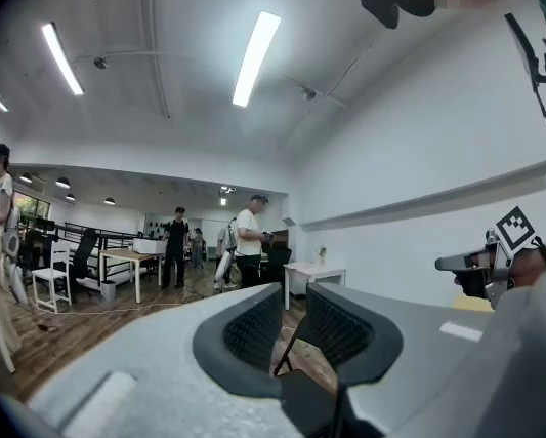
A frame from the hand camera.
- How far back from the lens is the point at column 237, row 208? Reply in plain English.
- Approximately 650 centimeters.
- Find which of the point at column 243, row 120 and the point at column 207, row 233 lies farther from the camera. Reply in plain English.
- Farther: the point at column 207, row 233
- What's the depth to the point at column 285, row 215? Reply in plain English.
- It's 337 centimeters away.
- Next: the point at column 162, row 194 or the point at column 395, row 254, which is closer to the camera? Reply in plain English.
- Going with the point at column 395, row 254.
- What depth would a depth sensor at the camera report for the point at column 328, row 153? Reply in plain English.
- About 234 centimeters.
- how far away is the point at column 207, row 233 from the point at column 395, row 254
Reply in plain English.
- Close to 630 centimeters.
